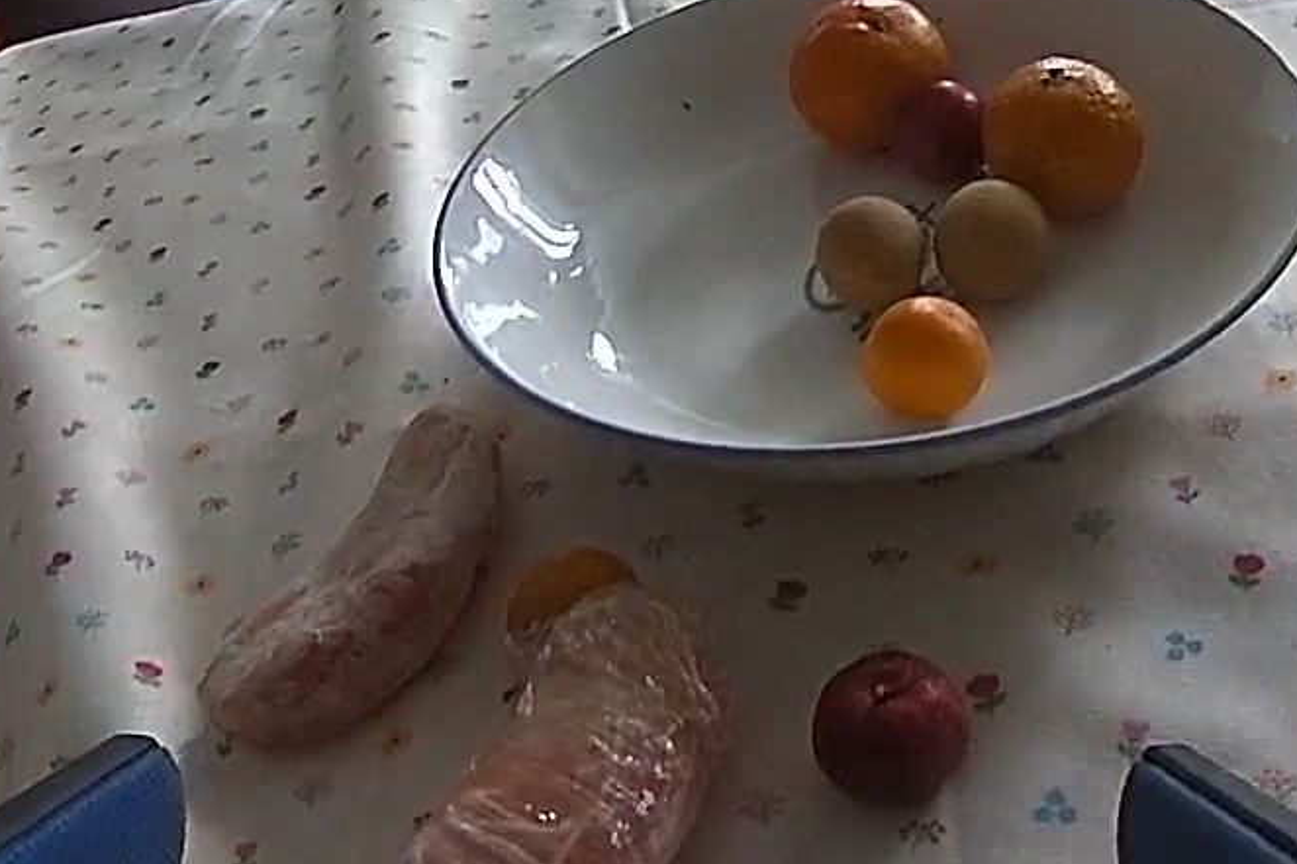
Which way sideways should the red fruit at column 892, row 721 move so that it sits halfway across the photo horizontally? left
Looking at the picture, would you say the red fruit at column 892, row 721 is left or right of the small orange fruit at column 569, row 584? right
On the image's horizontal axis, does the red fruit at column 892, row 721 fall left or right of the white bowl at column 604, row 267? right
